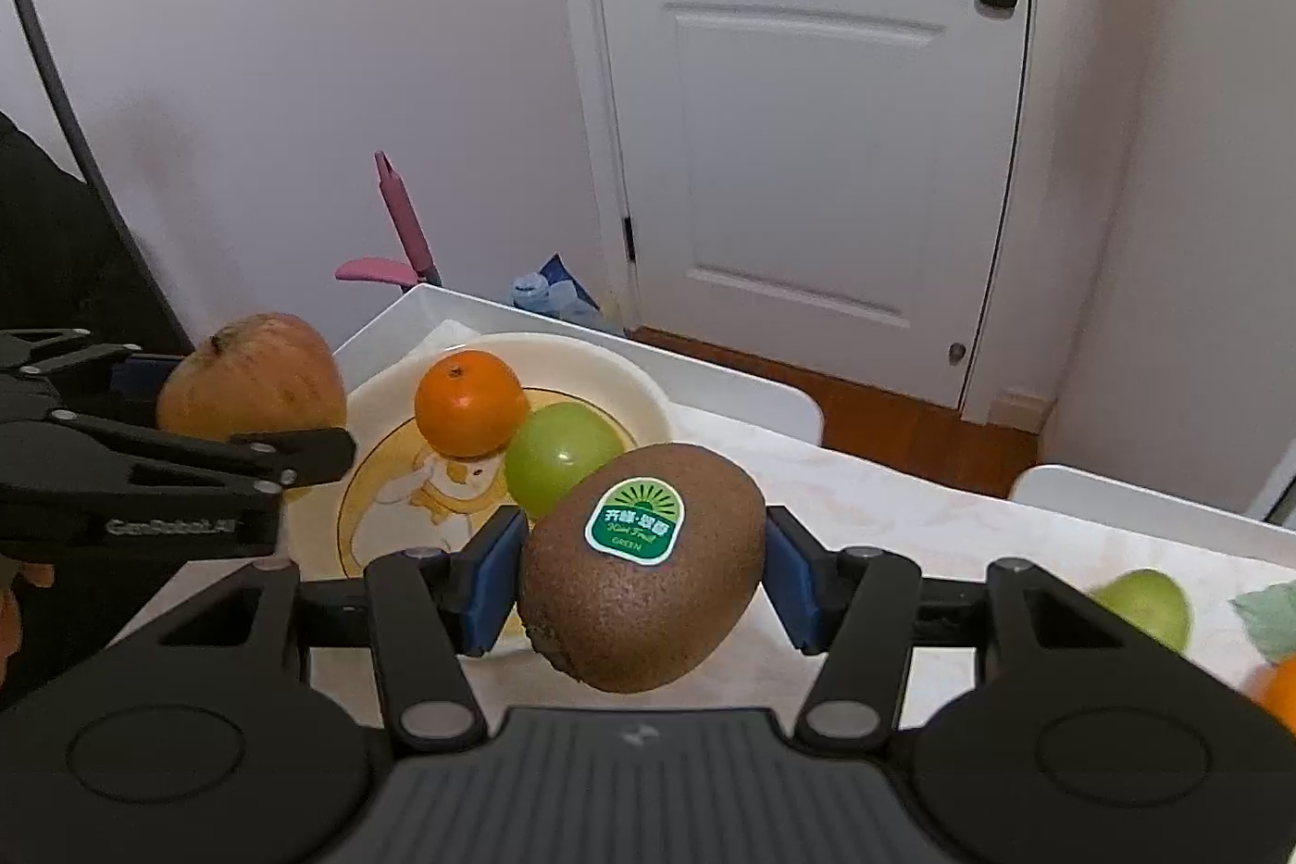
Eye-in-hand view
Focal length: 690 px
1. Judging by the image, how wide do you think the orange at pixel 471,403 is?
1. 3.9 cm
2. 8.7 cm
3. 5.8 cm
3
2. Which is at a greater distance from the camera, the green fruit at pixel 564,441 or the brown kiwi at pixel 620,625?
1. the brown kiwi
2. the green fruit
2
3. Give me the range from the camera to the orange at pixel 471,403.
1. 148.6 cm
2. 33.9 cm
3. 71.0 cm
2
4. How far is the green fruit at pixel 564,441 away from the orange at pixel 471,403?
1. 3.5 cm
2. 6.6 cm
2
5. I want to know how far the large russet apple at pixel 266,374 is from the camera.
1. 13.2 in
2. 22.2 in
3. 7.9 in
3
